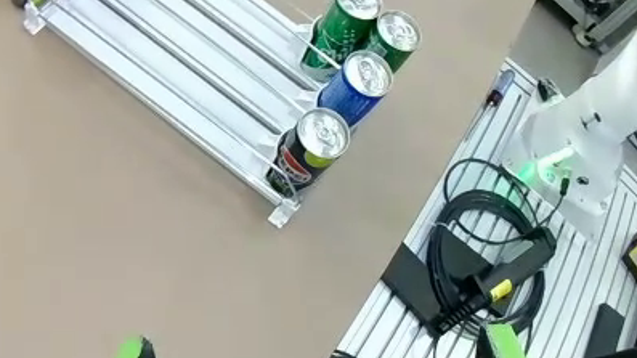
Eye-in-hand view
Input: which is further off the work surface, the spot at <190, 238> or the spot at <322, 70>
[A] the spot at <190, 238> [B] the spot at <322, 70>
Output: B
